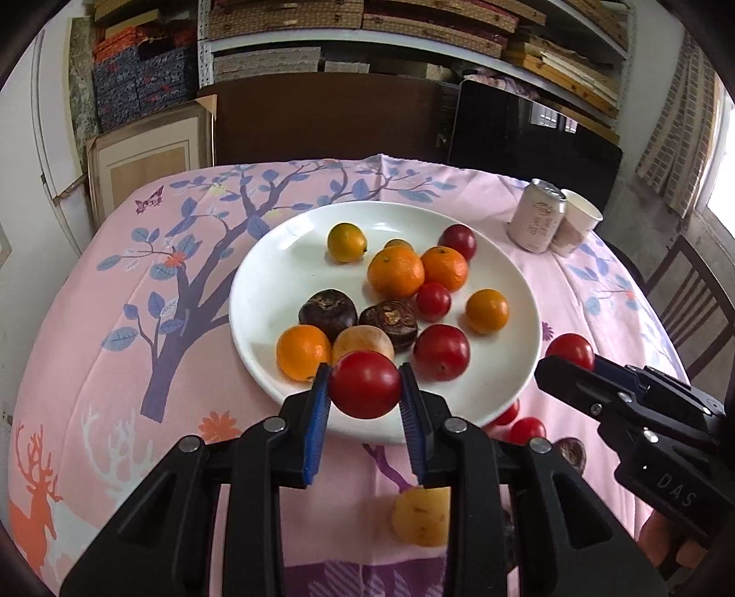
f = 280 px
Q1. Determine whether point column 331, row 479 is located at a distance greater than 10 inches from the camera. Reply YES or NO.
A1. NO.

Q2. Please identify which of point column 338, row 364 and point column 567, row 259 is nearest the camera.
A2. Point column 338, row 364.

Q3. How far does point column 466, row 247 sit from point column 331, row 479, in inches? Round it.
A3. About 9 inches.

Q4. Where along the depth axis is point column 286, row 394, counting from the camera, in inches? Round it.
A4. About 6 inches.

